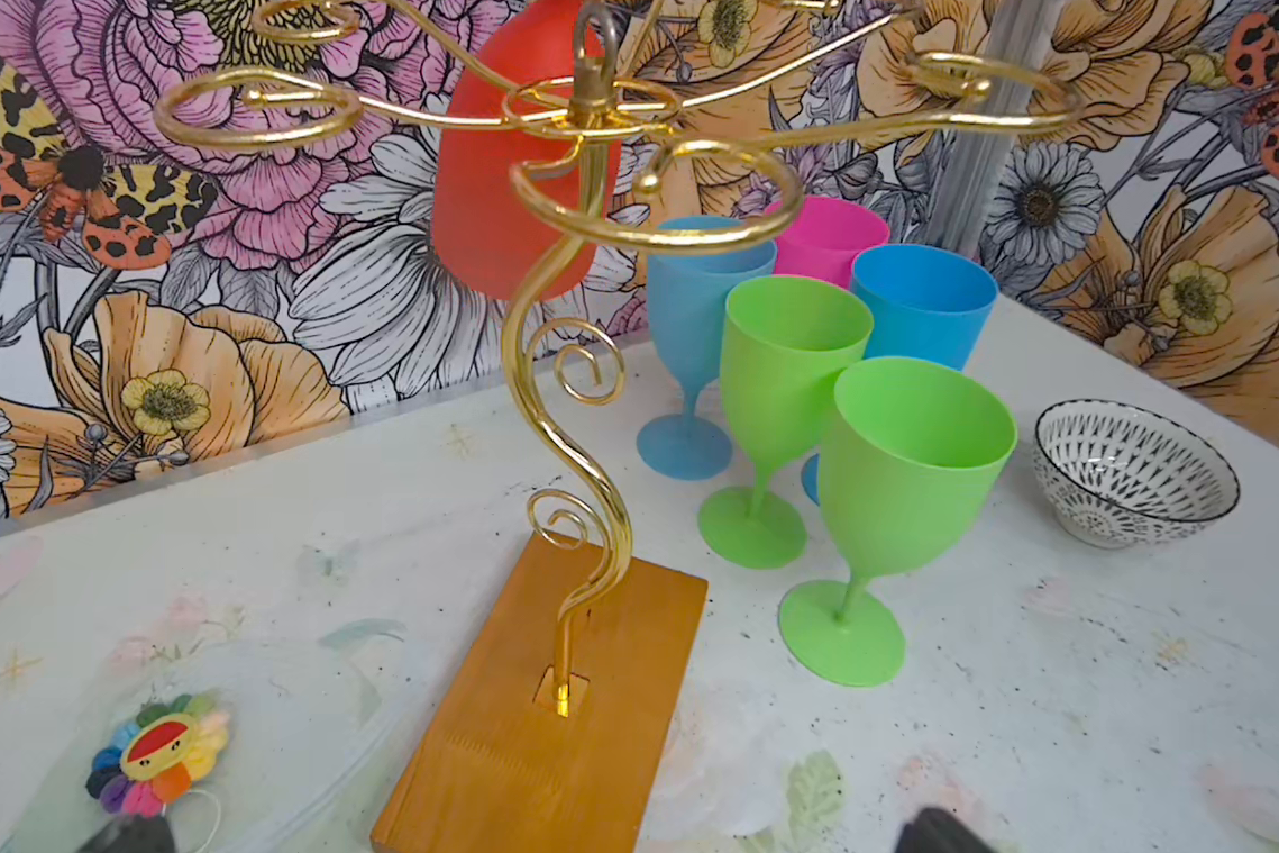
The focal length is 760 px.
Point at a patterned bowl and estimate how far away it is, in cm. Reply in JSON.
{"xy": [1133, 478], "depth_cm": 53.8}
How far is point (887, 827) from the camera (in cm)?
38.9
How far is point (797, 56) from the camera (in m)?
0.678
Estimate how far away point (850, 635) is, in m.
0.472
